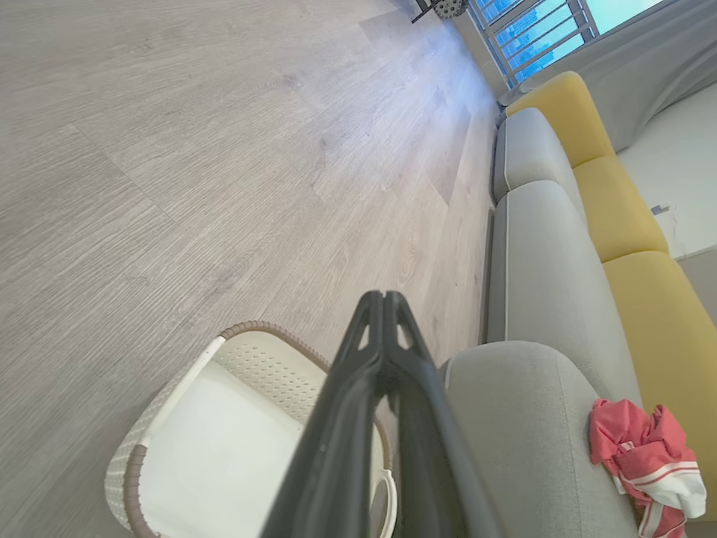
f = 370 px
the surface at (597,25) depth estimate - 293 cm.
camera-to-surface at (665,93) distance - 275 cm.
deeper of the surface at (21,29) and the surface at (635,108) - The surface at (635,108).
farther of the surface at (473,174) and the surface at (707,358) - The surface at (473,174).
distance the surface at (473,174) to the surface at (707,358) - 126 cm.
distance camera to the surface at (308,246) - 76 cm.
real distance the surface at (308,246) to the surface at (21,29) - 52 cm.
